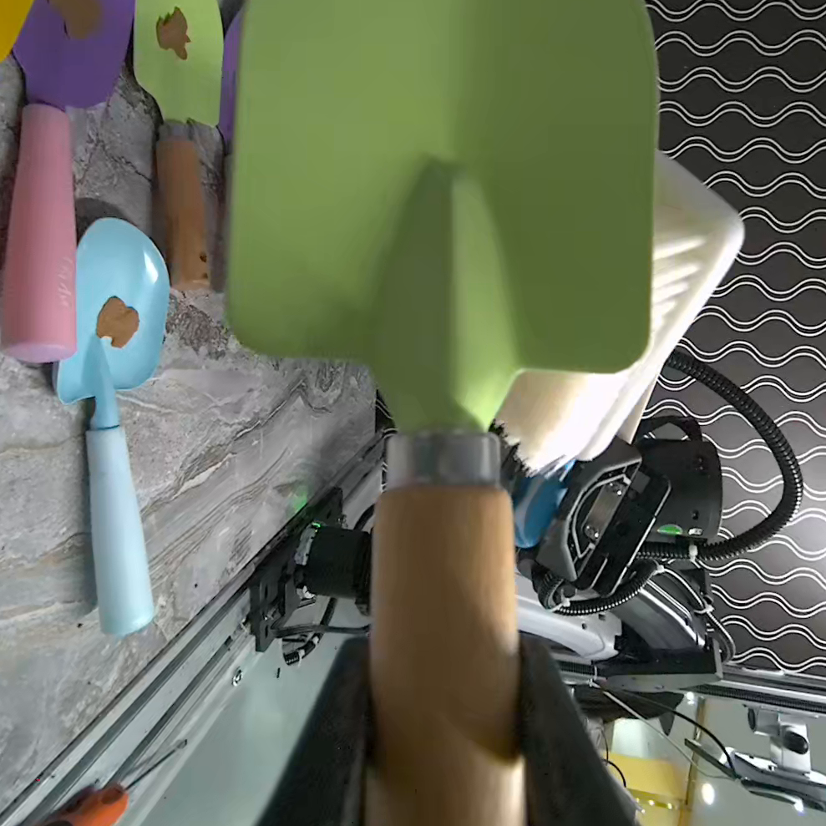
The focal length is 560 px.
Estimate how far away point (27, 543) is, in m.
0.26
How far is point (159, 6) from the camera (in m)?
0.32
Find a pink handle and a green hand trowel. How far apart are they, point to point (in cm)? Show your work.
Pink handle: pixel (42, 236), depth ≈ 22.8 cm
Green hand trowel: pixel (448, 119), depth ≈ 9.8 cm
Offset in the image plane ≈ 16.7 cm
Depth offset = 22.8 - 9.8 = 13.0 cm
Distance = √(offset in the image plane² + depth offset²) = √(16.7² + 13.0²) = 21.2 cm
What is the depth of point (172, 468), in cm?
36.6
